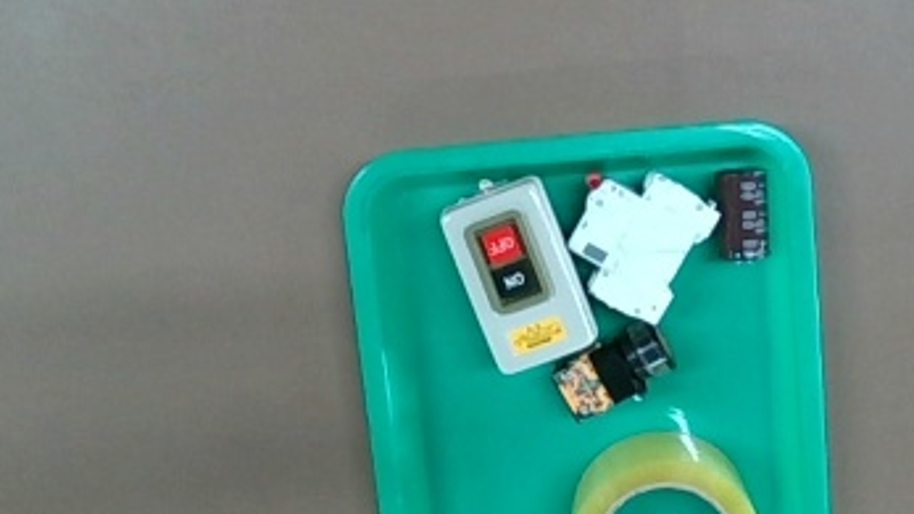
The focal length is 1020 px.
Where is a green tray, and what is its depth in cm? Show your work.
Pixel: (480, 454)
Edge pixels: (368, 427), (823, 392)
Span in the image = √((823 − 368)² + (427 − 392)²) = 456 px
True span ≈ 26.7 cm
Distance from the camera = focal length × true span / span in the image = 1020 × 26.7 / 456 = 59.7 cm
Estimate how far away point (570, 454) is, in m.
0.624
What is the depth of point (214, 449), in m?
0.625
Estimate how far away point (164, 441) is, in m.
0.625
